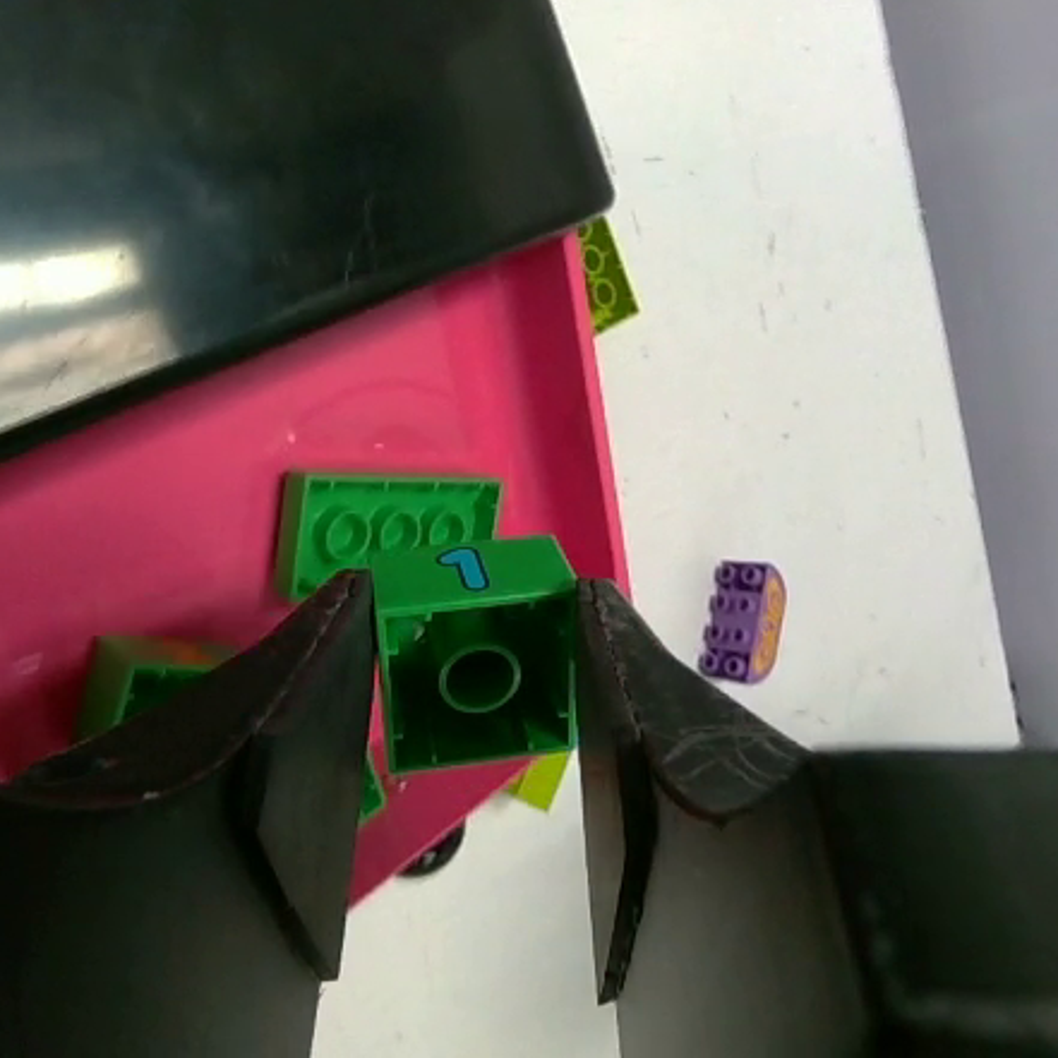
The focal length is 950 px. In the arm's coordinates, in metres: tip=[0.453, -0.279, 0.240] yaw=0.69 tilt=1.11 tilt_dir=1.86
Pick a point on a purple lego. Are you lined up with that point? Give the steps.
Purple lego: pixel (744, 632)
Going straight down, the gripper lands at: (475, 597)
Error right in the image: about 0.308 m
Error up in the image: about -0.026 m
Image right, in the arm's axes = (cos(yaw), sin(yaw)) = (cos(0.69), sin(0.69)) = (0.771, 0.637)
Image up, in the arm's axes = (-sin(yaw), cos(yaw)) = (-0.637, 0.771)
Move = error right * image right + error up * image up = 0.308 * (0.771, 0.637) + (-0.026) * (-0.637, 0.771) = (0.254, 0.176) m
Goal = tip + move = (0.453, -0.279) + (0.254, 0.176) = (0.707, -0.103) m
Length of the move = sqrt(0.254^2 + 0.176^2) = 0.309 m
Lined up (within 0.02 m)? 0.309 >= 0.02, so no
